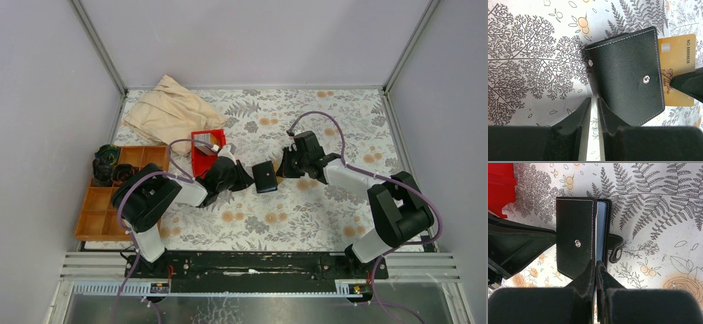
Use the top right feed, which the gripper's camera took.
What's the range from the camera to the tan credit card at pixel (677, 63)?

15.7 cm.

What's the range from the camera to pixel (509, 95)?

10.6 cm.

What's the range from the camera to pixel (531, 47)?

11.4 cm.

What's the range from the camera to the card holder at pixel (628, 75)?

14.7 cm.

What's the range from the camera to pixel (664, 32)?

24.2 cm.

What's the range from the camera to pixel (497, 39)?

10.0 cm.

